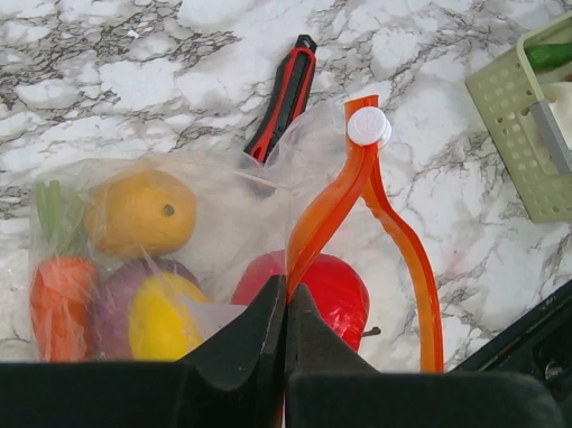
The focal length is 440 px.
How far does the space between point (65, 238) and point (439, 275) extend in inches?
13.58

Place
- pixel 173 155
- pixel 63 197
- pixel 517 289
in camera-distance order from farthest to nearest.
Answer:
pixel 517 289 > pixel 173 155 > pixel 63 197

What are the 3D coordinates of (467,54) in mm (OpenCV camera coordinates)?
(213, -187, 515)

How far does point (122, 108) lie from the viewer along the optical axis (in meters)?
0.355

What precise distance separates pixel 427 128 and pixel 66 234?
362 millimetres

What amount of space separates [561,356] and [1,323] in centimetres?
55.5

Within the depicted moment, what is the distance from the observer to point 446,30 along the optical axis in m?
0.507

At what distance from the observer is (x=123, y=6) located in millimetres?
369

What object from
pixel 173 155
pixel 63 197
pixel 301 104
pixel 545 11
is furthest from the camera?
pixel 545 11

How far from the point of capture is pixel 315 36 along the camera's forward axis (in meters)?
0.436

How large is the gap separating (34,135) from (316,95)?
240mm

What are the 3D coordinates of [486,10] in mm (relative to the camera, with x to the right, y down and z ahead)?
(247, -250, 540)

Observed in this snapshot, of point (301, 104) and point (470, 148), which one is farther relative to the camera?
point (470, 148)

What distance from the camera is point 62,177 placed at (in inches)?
12.93

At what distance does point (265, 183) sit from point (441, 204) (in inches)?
7.86

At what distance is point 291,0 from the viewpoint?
0.432 metres

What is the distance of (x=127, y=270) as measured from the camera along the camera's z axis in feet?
0.984

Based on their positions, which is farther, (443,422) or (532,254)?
(532,254)

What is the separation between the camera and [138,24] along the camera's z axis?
1.217ft

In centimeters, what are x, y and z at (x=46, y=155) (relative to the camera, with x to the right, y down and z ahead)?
(-17.4, -4.3, 32.8)

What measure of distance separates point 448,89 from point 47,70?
39.4 cm

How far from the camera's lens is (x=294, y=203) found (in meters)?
0.397

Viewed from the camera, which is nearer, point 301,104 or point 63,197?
point 63,197
